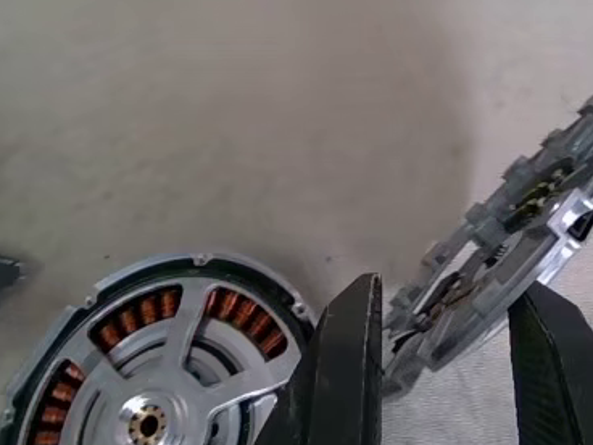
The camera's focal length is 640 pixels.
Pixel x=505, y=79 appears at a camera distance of 21 cm.
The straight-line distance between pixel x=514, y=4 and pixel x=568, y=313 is 18 cm.
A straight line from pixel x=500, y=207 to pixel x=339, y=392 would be 6 cm long.
